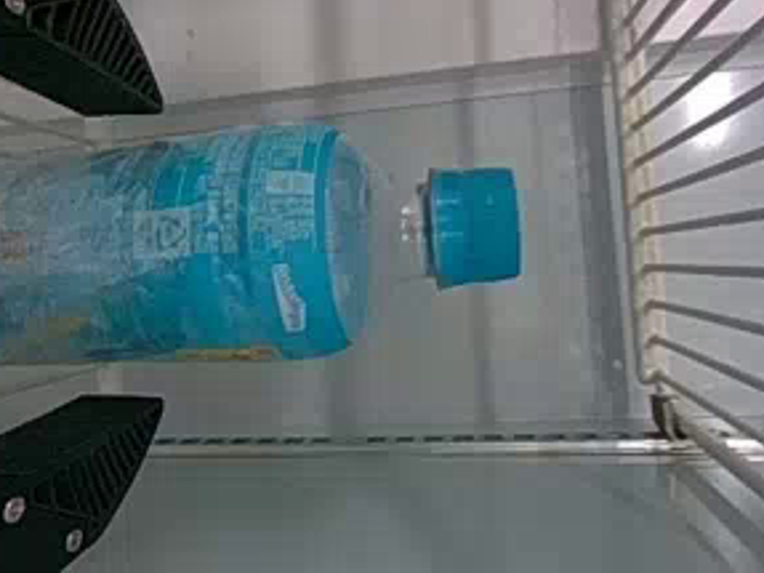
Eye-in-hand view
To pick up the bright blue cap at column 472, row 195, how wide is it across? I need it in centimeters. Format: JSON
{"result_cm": 2.0}

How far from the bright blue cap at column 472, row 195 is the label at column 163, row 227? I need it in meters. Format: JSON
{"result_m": 0.073}

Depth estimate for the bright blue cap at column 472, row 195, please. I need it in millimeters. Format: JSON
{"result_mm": 137}

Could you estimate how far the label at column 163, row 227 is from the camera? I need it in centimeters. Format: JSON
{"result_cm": 13.6}

